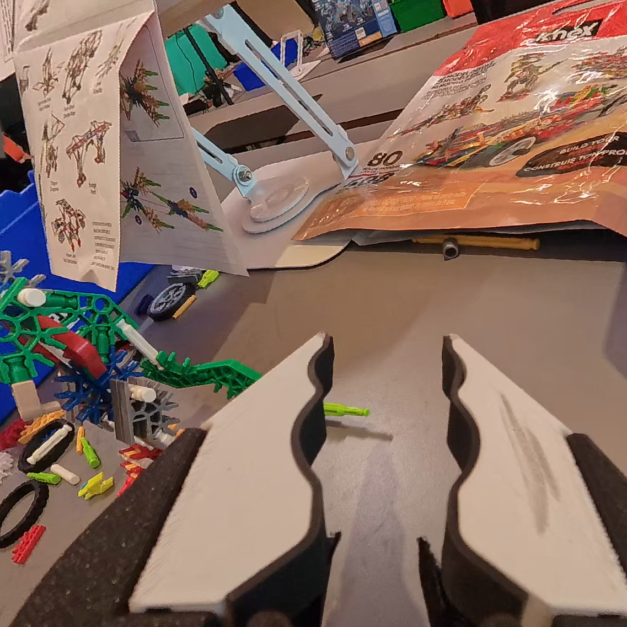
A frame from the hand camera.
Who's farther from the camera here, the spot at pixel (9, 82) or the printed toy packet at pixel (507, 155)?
the spot at pixel (9, 82)
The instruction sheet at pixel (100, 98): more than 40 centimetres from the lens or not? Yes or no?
no
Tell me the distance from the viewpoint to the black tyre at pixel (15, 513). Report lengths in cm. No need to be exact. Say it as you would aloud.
thirty-two centimetres
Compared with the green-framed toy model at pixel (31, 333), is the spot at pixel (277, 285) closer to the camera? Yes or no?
no
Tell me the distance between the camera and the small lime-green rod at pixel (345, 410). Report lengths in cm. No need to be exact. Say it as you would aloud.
twenty-one centimetres
